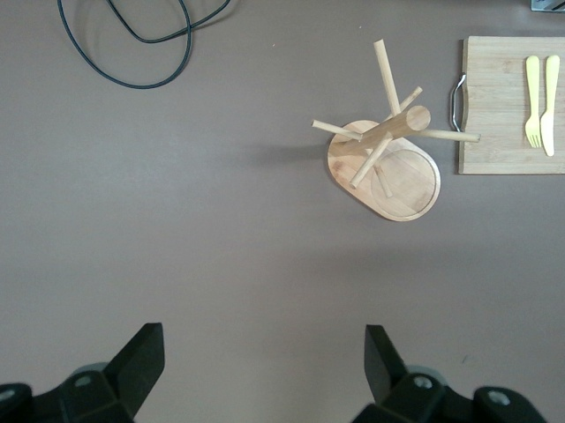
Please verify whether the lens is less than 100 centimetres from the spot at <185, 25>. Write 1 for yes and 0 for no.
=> 1
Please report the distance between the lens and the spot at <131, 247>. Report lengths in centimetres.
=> 61.1
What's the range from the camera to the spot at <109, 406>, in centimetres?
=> 8.7
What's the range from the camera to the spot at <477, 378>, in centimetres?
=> 66.4
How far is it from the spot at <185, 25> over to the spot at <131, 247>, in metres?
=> 0.397
